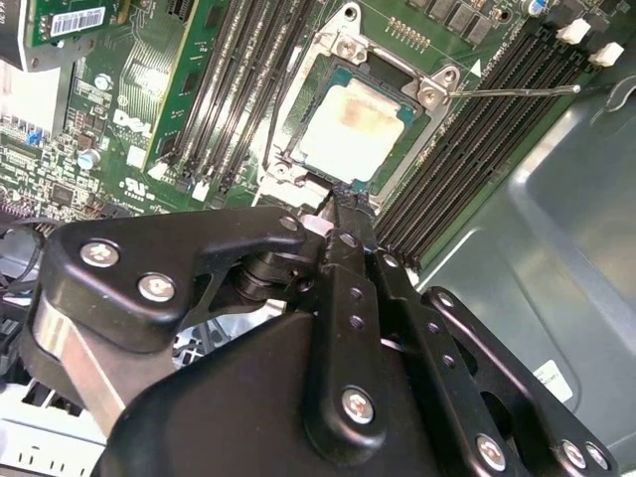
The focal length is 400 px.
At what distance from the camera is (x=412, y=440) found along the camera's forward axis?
0.226 feet

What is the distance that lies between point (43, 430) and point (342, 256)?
0.760 feet

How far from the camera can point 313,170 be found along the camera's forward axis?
0.705 feet

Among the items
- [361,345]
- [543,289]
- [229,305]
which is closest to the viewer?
[361,345]

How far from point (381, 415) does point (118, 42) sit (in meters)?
0.20

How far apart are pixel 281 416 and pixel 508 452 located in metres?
0.04

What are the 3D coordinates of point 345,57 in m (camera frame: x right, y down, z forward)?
(0.013, -0.083, 0.181)

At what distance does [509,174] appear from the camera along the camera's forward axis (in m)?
0.22

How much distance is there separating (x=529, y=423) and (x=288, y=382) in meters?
0.06

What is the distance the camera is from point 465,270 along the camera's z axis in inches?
8.86

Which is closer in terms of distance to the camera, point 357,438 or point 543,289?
point 357,438

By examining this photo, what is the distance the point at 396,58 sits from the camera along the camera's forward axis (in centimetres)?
18.4

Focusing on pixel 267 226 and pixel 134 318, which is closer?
pixel 134 318

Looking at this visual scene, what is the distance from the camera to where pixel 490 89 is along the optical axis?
19.1 cm

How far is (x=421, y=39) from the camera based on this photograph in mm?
180

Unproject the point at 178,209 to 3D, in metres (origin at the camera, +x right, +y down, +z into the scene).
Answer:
(-0.082, -0.016, 0.235)

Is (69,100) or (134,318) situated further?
(69,100)

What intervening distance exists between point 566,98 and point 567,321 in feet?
0.37

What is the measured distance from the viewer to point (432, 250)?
0.25 meters

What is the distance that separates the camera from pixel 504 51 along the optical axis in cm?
18.2

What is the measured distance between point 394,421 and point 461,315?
0.05 metres

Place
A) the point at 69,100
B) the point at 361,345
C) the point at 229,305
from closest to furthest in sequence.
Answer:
1. the point at 361,345
2. the point at 229,305
3. the point at 69,100

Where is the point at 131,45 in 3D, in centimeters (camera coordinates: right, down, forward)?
(-8.7, -9.0, 18.4)
